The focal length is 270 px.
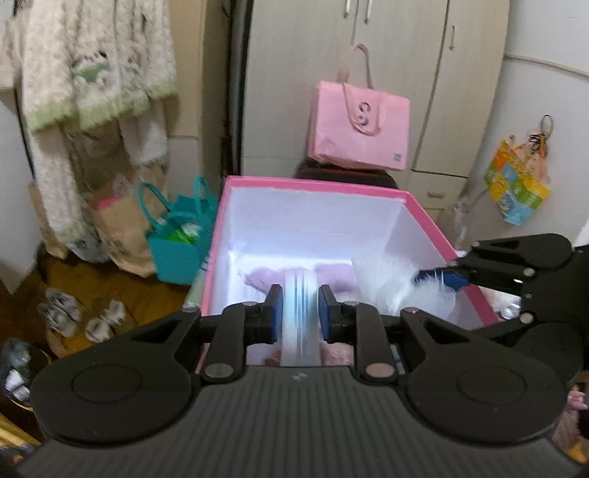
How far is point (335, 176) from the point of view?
866mm

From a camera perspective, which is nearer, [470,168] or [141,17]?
[141,17]

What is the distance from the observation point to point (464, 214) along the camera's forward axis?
1.126 metres

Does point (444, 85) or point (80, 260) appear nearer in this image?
point (444, 85)

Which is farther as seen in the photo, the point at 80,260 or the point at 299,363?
the point at 80,260

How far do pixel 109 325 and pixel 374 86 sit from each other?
1311 mm

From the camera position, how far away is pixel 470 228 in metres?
1.124

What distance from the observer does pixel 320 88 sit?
0.790m

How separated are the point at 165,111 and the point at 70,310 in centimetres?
89.9

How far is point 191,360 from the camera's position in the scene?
0.074 meters

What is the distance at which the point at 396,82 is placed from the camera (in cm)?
84.2

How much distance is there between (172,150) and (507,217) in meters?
1.308

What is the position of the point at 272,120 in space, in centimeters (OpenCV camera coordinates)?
(-8.4, -36.6, 88.9)

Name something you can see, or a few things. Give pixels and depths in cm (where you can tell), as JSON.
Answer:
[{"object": "pink paper bag", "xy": [361, 128], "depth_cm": 82.1}, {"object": "teal tote", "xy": [176, 235]}, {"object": "pink box", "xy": [434, 235], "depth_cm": 25.0}]

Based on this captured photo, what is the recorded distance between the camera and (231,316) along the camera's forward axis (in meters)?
0.092

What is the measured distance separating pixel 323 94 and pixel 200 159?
0.566 metres

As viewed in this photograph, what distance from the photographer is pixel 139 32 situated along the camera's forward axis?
22.88 inches

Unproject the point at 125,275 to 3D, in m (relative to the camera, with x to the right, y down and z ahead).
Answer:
(-0.769, 0.217, 1.048)
